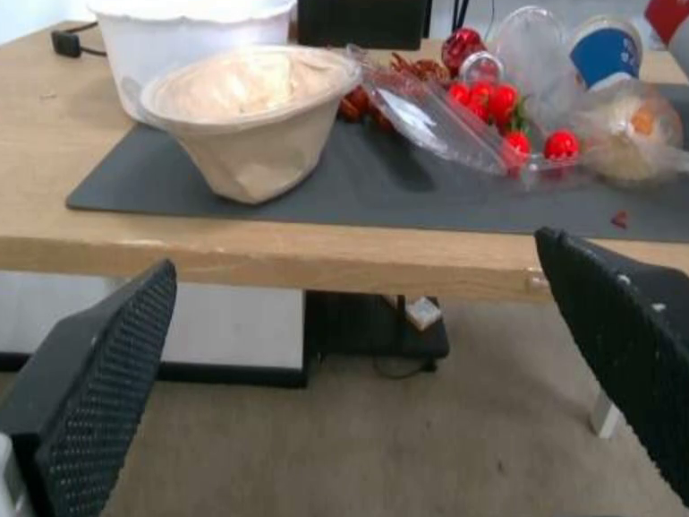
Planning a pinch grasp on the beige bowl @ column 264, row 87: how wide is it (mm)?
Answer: 132 mm
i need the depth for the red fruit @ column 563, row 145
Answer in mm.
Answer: 370 mm
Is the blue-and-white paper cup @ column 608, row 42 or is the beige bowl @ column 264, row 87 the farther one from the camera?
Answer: the blue-and-white paper cup
